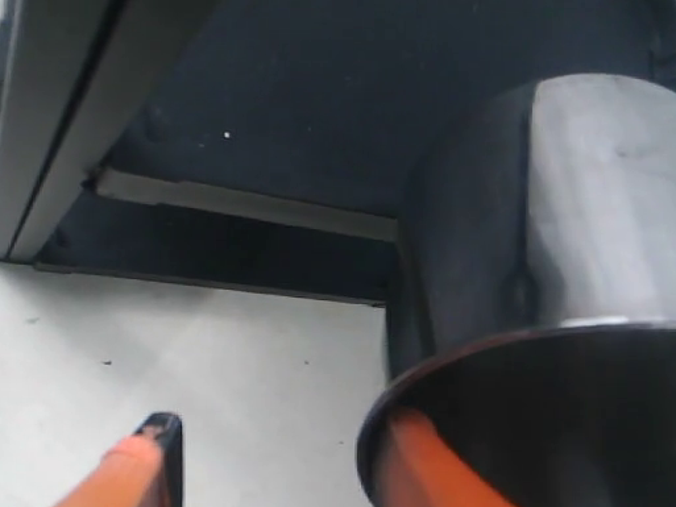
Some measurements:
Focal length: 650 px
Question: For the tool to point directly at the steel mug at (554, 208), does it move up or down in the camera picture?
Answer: up

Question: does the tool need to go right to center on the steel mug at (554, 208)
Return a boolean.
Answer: True

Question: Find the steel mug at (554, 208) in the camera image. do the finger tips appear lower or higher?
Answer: Lower

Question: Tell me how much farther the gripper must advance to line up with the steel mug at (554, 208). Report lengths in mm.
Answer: 10

